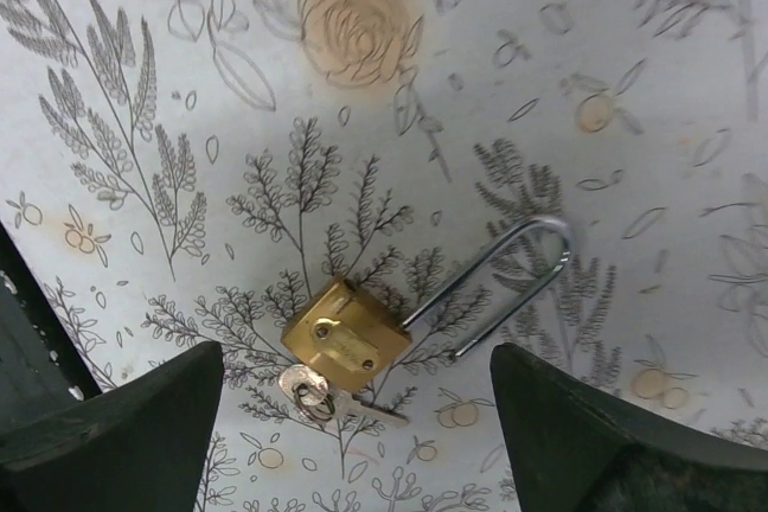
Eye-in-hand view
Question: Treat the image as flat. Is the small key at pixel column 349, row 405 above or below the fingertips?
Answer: below

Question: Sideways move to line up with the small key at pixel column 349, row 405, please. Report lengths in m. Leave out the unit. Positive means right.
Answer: -0.003

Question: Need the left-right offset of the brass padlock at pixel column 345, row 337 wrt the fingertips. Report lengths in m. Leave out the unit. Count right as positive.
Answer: -0.003

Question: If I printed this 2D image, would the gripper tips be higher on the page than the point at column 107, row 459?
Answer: yes

